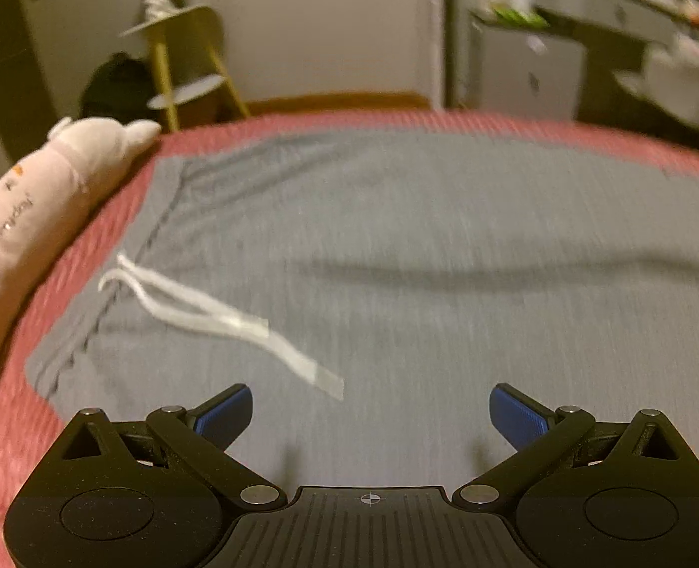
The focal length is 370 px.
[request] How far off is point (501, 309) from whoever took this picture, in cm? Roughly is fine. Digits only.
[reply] 26
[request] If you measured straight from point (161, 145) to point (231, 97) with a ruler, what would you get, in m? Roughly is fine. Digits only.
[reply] 1.36
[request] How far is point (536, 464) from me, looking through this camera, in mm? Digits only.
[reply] 67
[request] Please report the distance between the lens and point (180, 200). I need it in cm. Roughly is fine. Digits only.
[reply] 39
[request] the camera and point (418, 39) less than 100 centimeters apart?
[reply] no
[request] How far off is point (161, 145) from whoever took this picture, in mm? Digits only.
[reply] 533
